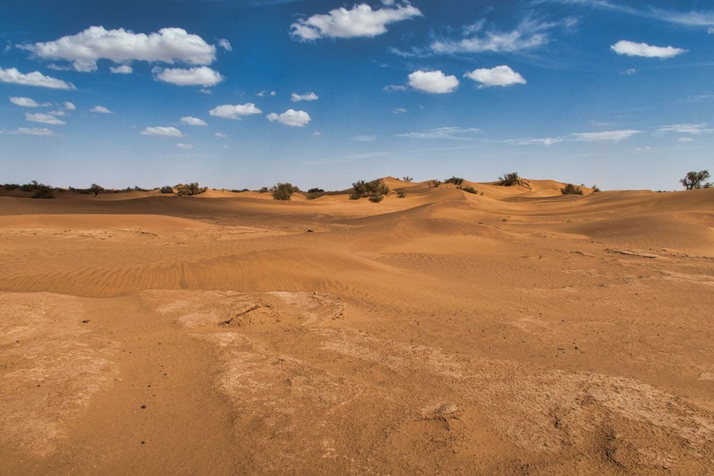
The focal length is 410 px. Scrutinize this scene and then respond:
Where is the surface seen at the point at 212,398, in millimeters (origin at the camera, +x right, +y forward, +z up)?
(-1311, 3715, -1453)

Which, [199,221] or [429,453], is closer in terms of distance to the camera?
[429,453]

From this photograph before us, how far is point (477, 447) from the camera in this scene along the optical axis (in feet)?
10.4

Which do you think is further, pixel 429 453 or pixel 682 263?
pixel 682 263

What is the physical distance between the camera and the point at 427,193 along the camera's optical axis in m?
45.3

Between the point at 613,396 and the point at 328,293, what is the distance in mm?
5070

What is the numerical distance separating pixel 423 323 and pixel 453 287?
301 cm

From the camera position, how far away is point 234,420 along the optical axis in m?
3.37

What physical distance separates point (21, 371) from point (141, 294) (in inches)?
130

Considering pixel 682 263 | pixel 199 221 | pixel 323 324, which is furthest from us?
pixel 199 221

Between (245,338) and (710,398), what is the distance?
16.5 feet

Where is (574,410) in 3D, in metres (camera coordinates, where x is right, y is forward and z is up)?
(2.00, 3.77, -1.58)

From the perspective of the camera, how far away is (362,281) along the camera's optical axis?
348 inches

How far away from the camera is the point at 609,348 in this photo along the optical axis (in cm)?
548

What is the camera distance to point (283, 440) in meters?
3.14

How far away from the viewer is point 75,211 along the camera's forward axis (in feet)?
77.6

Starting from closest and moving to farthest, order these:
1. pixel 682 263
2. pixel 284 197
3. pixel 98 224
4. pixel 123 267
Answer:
pixel 123 267 → pixel 682 263 → pixel 98 224 → pixel 284 197

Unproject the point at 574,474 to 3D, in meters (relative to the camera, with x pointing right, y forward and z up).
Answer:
(1.54, 2.90, -1.68)

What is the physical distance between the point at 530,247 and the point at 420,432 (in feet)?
42.7

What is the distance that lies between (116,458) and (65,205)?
27844 millimetres

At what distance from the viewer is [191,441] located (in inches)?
123

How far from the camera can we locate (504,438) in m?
3.31

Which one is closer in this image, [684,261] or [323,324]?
[323,324]
